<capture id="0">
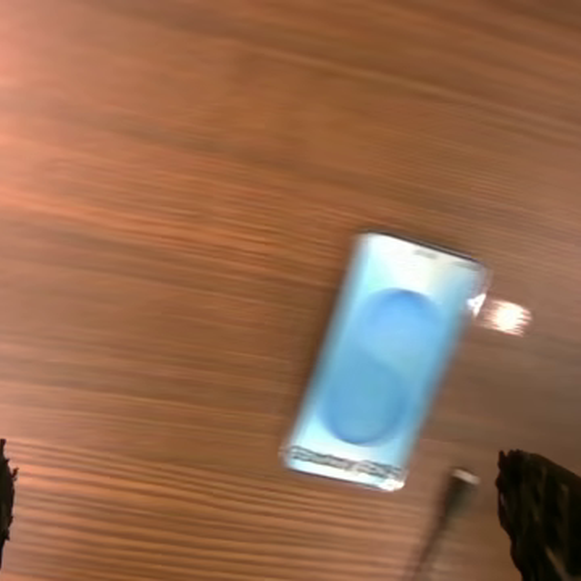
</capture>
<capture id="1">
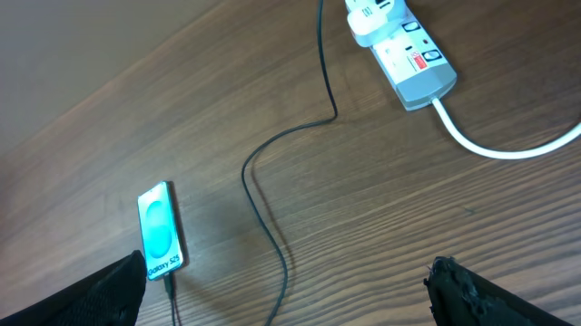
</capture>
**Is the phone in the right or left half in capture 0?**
right

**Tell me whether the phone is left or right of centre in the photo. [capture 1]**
left

